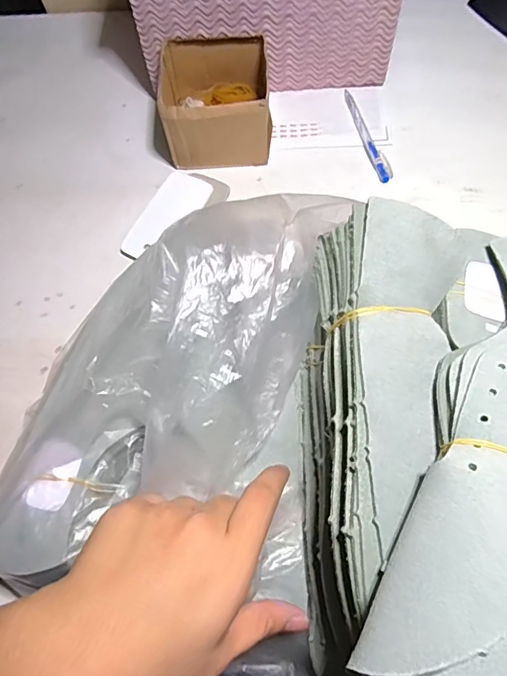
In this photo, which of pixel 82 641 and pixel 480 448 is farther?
pixel 480 448

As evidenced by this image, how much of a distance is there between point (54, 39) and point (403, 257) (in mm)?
569

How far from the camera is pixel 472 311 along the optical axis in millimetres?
307

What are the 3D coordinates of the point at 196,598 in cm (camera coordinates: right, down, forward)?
(-2.7, 12.5, 23.2)

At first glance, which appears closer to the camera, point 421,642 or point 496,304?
point 421,642

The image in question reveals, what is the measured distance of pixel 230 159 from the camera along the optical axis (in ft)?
1.641

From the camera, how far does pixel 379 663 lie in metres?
0.194

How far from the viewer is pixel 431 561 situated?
209mm

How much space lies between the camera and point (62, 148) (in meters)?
0.541

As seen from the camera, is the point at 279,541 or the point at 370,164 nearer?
the point at 279,541

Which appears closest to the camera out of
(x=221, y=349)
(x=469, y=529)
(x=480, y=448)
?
(x=469, y=529)

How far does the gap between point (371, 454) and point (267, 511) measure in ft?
0.217

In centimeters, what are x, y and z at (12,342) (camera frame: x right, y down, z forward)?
(-22.2, 0.4, 44.7)

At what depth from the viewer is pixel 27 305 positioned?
45.9 centimetres

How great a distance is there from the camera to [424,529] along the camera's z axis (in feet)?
0.720

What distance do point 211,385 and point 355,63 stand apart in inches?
16.64

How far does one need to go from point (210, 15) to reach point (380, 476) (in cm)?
45.9

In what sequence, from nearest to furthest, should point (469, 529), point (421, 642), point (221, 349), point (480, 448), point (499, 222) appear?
point (421, 642) < point (469, 529) < point (480, 448) < point (221, 349) < point (499, 222)

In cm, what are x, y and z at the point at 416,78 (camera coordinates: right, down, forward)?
(18.7, -29.8, 55.6)

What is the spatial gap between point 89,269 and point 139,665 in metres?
0.346

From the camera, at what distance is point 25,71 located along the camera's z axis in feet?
1.973

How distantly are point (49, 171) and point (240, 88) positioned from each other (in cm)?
22.9

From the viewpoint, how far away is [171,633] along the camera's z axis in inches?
8.78
